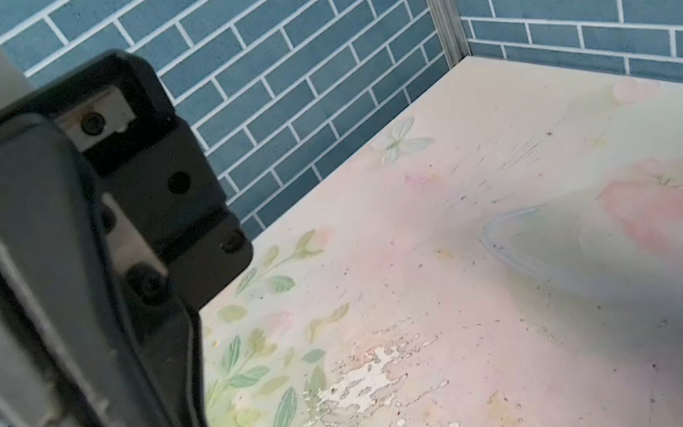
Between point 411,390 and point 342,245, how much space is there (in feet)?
0.738

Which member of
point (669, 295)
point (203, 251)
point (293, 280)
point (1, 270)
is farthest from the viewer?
point (293, 280)

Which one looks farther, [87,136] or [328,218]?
[328,218]

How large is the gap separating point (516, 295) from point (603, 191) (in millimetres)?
148

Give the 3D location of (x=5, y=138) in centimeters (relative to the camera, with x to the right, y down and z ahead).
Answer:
(-6.6, -1.4, 9.4)

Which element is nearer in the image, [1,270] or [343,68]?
[1,270]

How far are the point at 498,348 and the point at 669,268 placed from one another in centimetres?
15.7

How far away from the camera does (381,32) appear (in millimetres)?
794

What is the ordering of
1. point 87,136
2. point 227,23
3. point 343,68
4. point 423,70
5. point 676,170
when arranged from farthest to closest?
point 423,70 → point 343,68 → point 227,23 → point 676,170 → point 87,136

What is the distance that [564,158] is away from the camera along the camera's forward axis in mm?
543

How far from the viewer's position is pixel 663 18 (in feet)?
1.772

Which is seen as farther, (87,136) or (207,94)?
(207,94)

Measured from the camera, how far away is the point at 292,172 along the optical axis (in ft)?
2.606

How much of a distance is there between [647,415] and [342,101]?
1.969 ft

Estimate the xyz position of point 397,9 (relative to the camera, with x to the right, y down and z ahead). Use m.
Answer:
(0.098, -0.326, 0.796)

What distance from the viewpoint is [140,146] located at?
0.120 meters

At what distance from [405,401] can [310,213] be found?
33.6 centimetres

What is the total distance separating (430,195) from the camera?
0.609 metres

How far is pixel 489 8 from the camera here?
29.78 inches

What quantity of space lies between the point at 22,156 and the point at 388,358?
417 millimetres

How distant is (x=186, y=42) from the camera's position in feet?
2.134

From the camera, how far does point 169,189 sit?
130 mm

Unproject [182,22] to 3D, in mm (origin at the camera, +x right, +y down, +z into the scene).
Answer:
(-215, -242, 640)
